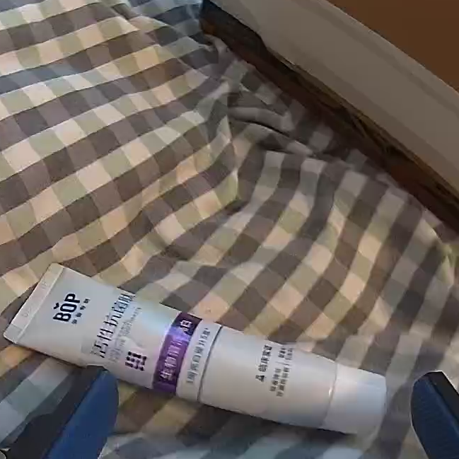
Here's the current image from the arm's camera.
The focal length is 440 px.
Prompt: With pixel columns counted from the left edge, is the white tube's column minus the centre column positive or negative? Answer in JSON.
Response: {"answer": "negative"}

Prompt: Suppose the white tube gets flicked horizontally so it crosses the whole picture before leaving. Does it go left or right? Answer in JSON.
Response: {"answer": "right"}

